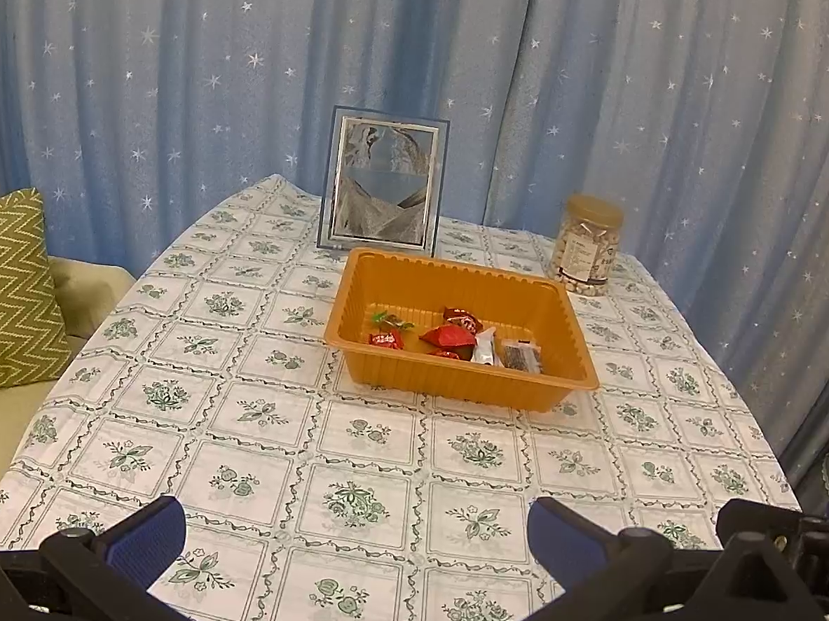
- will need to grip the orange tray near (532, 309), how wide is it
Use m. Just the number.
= 0.274
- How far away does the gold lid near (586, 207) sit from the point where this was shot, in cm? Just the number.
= 71.7
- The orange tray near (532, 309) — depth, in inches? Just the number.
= 25.2
